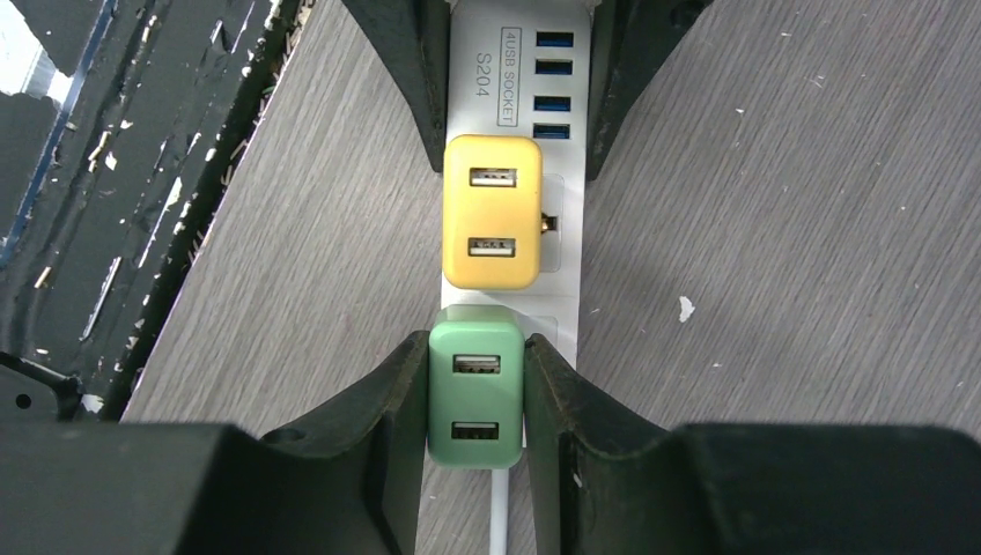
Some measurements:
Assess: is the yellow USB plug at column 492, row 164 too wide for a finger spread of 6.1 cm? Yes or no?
no
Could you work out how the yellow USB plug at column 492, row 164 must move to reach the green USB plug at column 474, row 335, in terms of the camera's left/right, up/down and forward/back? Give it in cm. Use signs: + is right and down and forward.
[-0.4, +4.4, +0.2]
